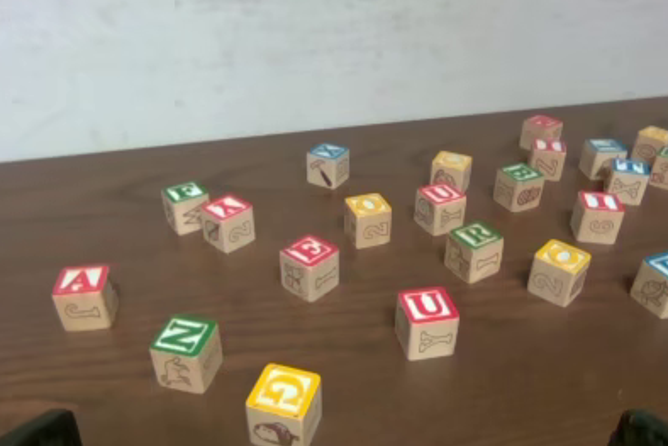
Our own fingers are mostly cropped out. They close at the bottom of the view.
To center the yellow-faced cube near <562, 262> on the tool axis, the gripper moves 14.7 centimetres right and 9.9 centimetres down.
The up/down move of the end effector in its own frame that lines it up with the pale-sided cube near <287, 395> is 11.4 centimetres down.
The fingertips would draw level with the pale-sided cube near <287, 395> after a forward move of 14.1 centimetres.
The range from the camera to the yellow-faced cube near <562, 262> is 36.7 centimetres.
